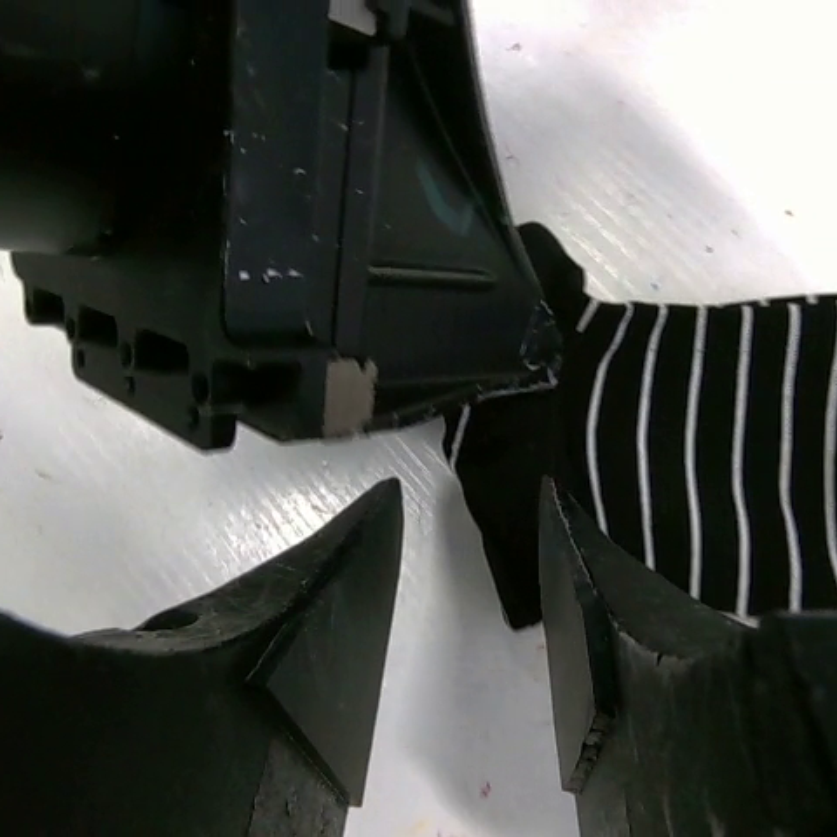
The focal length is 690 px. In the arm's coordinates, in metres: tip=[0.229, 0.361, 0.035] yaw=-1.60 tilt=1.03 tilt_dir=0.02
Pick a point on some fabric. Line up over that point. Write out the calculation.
Fabric: pixel (809, 452)
Spot straight below the gripper: (480, 503)
Offset right in the image ~ 0.081 m
Offset up in the image ~ 0.012 m
Image right, in the arm's axes = (cos(yaw), sin(yaw)) = (cos(-1.60), sin(-1.60)) = (-0.029, -1.000)
Image up, in the arm's axes = (-sin(yaw), cos(yaw)) = (1.000, -0.029)
Move = offset right * image right + offset up * image up = 0.081 * (-0.029, -1.000) + 0.012 * (1.000, -0.029) = (0.010, -0.081) m
New position = tip + move = (0.229, 0.361) + (0.010, -0.081) = (0.239, 0.280) m
Length of the move = sqrt(0.010**2 + (-0.081)**2) = 0.082 m
Lined up before the move (within 0.02 m)? 0.082 >= 0.02, so no
